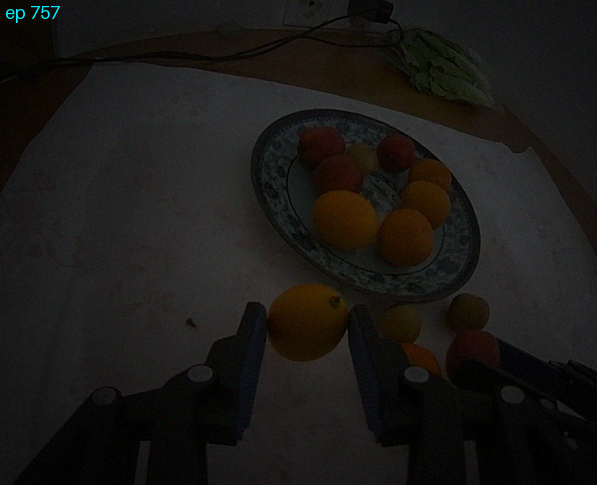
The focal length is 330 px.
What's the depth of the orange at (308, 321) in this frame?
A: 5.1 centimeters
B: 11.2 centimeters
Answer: B
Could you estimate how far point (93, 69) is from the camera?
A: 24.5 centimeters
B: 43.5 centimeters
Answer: A
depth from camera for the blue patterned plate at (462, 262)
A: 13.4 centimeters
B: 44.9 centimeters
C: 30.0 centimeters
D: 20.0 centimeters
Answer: D
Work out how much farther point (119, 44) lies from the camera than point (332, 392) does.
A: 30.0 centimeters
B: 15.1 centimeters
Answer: B
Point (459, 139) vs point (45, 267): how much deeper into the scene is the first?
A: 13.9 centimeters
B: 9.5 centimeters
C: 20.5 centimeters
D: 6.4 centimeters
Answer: C
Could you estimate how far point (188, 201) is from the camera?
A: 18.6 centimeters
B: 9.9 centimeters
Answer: A
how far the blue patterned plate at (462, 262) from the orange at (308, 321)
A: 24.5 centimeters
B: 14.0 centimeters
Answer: B
